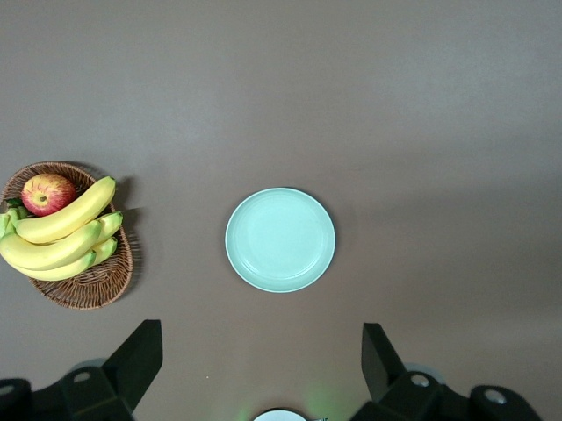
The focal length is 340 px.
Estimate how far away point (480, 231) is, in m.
0.64
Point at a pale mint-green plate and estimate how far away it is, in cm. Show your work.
Location: (279, 239)
Endpoints: (225, 240), (335, 240)
Size in the image = 335 - 225 = 110 px
Physical size: about 20.2 cm
Depth = focal length * physical size / size in the image = 340 * 20.2 / 110 = 62.4 cm
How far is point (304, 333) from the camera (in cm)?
68.7
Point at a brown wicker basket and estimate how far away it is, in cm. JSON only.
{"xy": [88, 290], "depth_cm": 64.6}
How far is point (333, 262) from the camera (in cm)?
65.4
